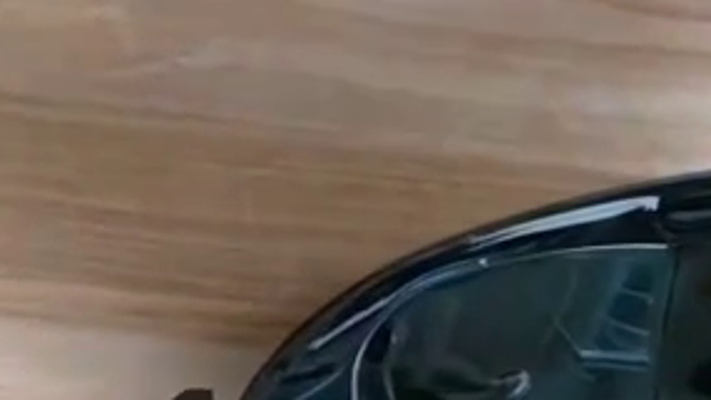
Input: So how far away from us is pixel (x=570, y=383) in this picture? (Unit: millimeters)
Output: Roughly 112 millimeters.
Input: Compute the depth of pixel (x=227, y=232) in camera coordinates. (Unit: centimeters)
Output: About 10.2 centimeters.
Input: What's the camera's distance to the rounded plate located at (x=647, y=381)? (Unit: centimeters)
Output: Around 11.4 centimeters.
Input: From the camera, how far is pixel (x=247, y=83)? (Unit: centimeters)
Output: I'd estimate 9.4 centimeters.
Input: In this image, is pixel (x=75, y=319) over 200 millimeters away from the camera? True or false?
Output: false
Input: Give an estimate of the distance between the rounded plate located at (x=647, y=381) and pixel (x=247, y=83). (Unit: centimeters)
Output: approx 6.7 centimeters
